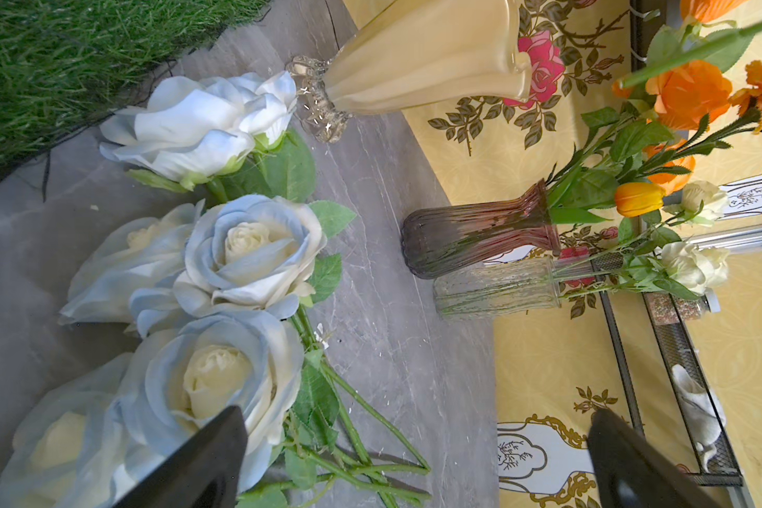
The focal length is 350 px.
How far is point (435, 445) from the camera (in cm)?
49.3
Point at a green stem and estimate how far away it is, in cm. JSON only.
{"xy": [710, 47], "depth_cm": 33.5}
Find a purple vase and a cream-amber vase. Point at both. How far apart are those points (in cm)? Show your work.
Purple vase: at (452, 236), depth ≈ 50.4 cm
Cream-amber vase: at (434, 49), depth ≈ 30.1 cm
Offset across the image ≈ 15.9 cm
Depth offset = 50.4 - 30.1 = 20.3 cm
Total distance = √(offset across the image² + depth offset²) = √(15.9² + 20.3²) = 25.8 cm
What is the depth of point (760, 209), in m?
0.77
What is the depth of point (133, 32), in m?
0.22
